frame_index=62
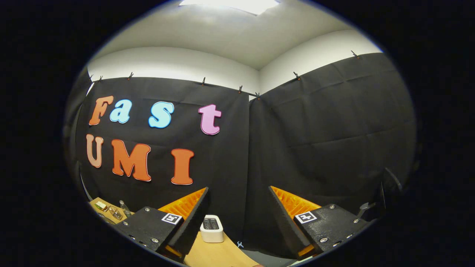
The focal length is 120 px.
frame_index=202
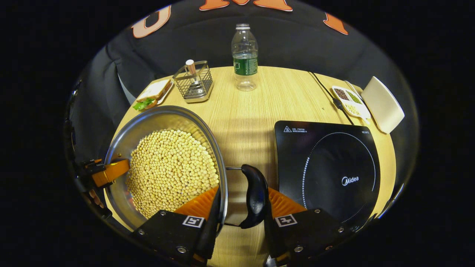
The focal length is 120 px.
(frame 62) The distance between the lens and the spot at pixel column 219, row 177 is 28.7 in.
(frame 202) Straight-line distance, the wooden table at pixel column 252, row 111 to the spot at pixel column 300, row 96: 7.1 in.
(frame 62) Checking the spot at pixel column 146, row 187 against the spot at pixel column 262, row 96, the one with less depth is the spot at pixel column 146, row 187.
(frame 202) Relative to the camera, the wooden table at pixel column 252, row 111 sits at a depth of 11.5 in.
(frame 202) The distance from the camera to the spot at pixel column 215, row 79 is 15.6 in.
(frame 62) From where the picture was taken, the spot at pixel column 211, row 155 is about 29.1 in away.
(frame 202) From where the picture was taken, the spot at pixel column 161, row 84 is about 14.9 in away.
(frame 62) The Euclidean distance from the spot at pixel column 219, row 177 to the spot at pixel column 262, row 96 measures 32.2 in.
